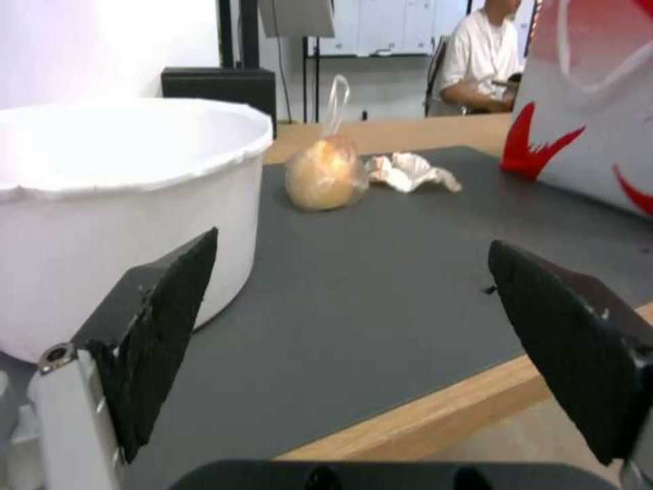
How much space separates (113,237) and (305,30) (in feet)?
5.980

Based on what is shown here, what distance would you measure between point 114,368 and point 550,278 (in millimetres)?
109

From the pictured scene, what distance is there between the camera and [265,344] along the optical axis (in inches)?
8.56

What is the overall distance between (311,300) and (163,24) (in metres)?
0.598

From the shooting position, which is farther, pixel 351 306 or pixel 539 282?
pixel 351 306

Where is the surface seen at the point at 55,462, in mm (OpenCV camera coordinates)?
(-46, 28, 55)

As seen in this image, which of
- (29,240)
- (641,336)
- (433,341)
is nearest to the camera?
(641,336)

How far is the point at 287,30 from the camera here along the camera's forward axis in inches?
71.89

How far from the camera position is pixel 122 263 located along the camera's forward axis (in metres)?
0.167

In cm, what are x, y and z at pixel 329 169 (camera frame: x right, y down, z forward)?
(0.5, -6.2, 36.9)

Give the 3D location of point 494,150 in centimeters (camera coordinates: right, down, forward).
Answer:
(32.1, -13.3, 62.3)

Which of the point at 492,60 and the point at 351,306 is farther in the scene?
the point at 492,60

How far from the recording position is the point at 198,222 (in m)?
0.185

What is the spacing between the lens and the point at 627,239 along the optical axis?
13.53 inches

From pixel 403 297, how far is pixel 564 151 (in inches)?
12.92

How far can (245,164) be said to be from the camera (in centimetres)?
20.4

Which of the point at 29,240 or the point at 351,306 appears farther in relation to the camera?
the point at 351,306

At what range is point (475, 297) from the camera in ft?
0.863

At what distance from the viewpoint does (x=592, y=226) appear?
36.5 centimetres

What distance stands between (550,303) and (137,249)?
0.579ft

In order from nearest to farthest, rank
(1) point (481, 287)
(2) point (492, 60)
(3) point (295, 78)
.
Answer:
(1) point (481, 287), (2) point (492, 60), (3) point (295, 78)

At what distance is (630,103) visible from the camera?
0.351 metres

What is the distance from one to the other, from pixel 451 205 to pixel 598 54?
19.3 cm
